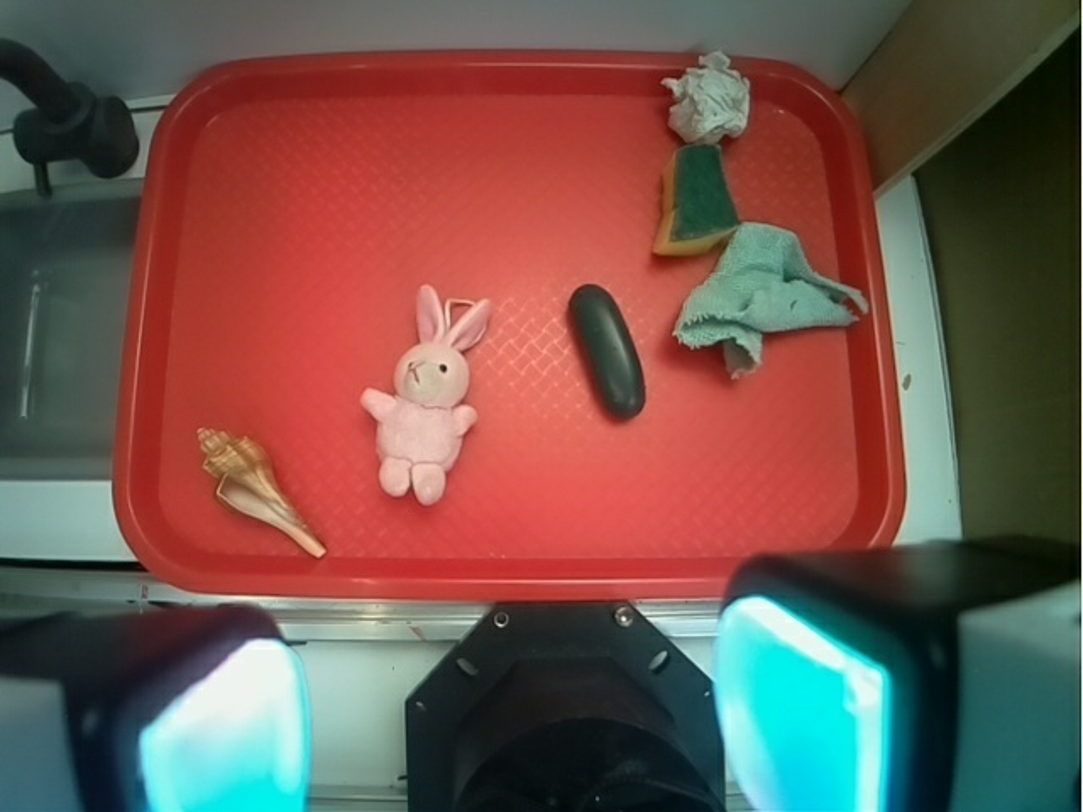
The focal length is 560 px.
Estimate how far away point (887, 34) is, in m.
0.28
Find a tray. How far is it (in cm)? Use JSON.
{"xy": [307, 188], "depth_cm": 30.8}
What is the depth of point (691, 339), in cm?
28.1
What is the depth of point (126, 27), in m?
0.28
